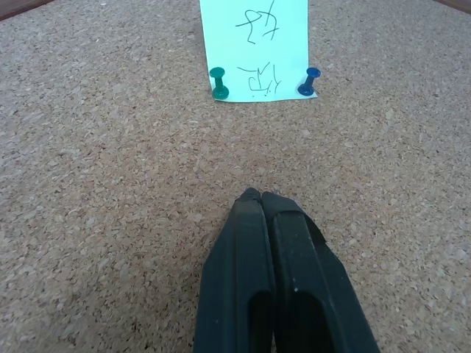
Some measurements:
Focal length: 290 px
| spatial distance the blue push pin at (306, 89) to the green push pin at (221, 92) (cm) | 4 |
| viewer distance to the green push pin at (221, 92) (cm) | 13 |
